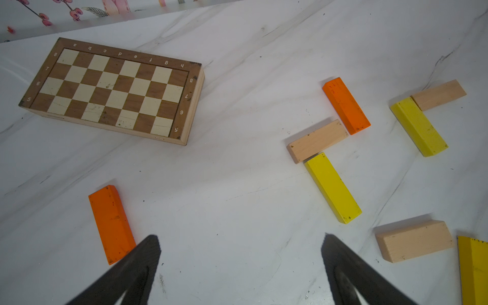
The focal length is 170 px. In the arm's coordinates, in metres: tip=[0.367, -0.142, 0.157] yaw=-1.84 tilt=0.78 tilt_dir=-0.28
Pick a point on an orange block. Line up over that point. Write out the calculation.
Orange block: at (110, 218)
Spot straight below the gripper: (240, 222)
Error right in the image ~ -0.167 m
Error up in the image ~ 0.006 m
Image right, in the arm's axes = (cos(yaw), sin(yaw)) = (cos(-1.84), sin(-1.84)) = (-0.266, -0.964)
Image up, in the arm's axes = (-sin(yaw), cos(yaw)) = (0.964, -0.266)
Move = error right * image right + error up * image up = -0.167 * (-0.266, -0.964) + 0.006 * (0.964, -0.266) = (0.050, 0.159) m
Goal = tip + move = (0.367, -0.142) + (0.050, 0.159) = (0.417, 0.017) m
Length of the move = sqrt(0.050**2 + 0.159**2) = 0.167 m
Lined up already (within 0.02 m)? 0.167 >= 0.02, so no
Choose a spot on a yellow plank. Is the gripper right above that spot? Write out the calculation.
Yellow plank: at (344, 207)
Spot straight below the gripper: (240, 222)
Error right in the image ~ 0.139 m
Error up in the image ~ 0.019 m
Image right, in the arm's axes = (cos(yaw), sin(yaw)) = (cos(-1.84), sin(-1.84)) = (-0.266, -0.964)
Image up, in the arm's axes = (-sin(yaw), cos(yaw)) = (0.964, -0.266)
Move = error right * image right + error up * image up = 0.139 * (-0.266, -0.964) + 0.019 * (0.964, -0.266) = (-0.019, -0.139) m
Goal = tip + move = (0.367, -0.142) + (-0.019, -0.139) = (0.348, -0.281) m
Length of the move = sqrt((-0.019)**2 + (-0.139)**2) = 0.140 m
Lined up (within 0.02 m)? 0.140 >= 0.02, so no
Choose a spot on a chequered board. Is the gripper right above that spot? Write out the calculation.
Chequered board: at (117, 92)
Spot straight below the gripper: (240, 222)
Error right in the image ~ -0.180 m
Error up in the image ~ 0.169 m
Image right, in the arm's axes = (cos(yaw), sin(yaw)) = (cos(-1.84), sin(-1.84)) = (-0.266, -0.964)
Image up, in the arm's axes = (-sin(yaw), cos(yaw)) = (0.964, -0.266)
Move = error right * image right + error up * image up = -0.180 * (-0.266, -0.964) + 0.169 * (0.964, -0.266) = (0.211, 0.129) m
Goal = tip + move = (0.367, -0.142) + (0.211, 0.129) = (0.578, -0.013) m
Length of the move = sqrt(0.211**2 + 0.129**2) = 0.247 m
Lined up (within 0.02 m)? 0.247 >= 0.02, so no
